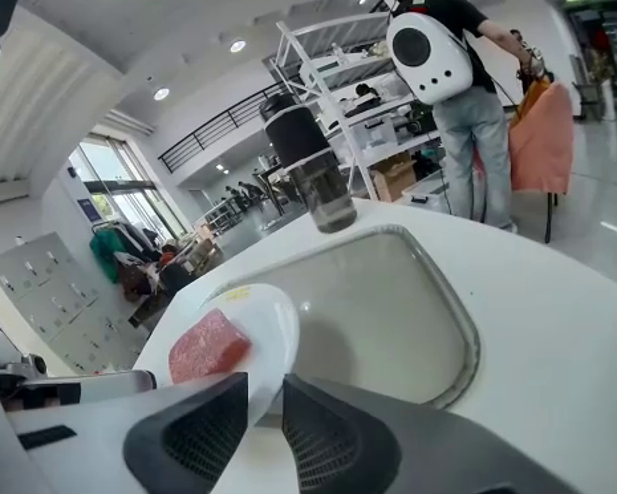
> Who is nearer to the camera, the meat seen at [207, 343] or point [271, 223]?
the meat seen at [207, 343]
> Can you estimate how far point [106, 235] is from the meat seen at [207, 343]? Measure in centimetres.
about 316 cm
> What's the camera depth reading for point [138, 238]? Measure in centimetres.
about 242 cm
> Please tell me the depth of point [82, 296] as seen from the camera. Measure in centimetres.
about 113 cm
